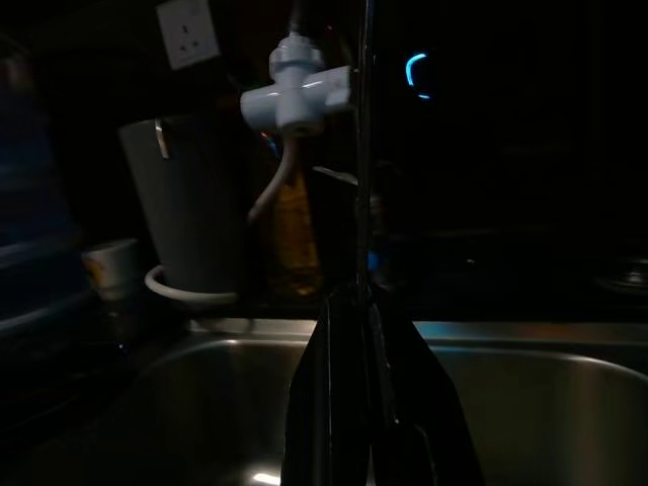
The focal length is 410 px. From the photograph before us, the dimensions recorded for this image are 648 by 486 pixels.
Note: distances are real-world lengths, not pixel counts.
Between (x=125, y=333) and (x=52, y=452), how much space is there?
141 millimetres

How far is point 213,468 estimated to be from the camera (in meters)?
0.472

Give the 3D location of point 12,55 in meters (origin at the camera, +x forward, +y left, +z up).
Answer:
(0.582, 0.447, 0.251)

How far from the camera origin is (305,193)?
475mm

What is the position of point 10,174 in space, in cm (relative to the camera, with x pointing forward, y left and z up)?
(54.6, 42.5, 7.6)

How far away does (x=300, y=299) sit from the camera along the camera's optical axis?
1.598 ft

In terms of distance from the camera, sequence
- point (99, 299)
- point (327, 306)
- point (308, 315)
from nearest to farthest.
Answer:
1. point (327, 306)
2. point (308, 315)
3. point (99, 299)

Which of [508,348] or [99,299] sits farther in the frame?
[99,299]

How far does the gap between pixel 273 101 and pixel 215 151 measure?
0.224m

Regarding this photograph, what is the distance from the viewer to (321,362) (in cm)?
7.3

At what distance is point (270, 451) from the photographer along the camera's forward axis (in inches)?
18.59

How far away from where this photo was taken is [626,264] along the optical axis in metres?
0.377

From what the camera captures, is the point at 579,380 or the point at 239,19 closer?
the point at 579,380

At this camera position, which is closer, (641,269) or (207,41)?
(641,269)

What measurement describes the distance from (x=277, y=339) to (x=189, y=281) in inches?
5.23

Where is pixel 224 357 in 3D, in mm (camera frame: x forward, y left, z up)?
(470, 118, -146)

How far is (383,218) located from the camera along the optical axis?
43.2 cm

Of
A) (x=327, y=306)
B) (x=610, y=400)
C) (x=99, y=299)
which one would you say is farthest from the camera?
(x=99, y=299)

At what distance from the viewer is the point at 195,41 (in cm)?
51.8

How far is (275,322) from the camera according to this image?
0.464 metres

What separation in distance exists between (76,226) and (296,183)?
0.390 meters

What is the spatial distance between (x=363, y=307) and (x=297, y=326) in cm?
37.7

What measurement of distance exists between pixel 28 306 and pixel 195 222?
300 mm
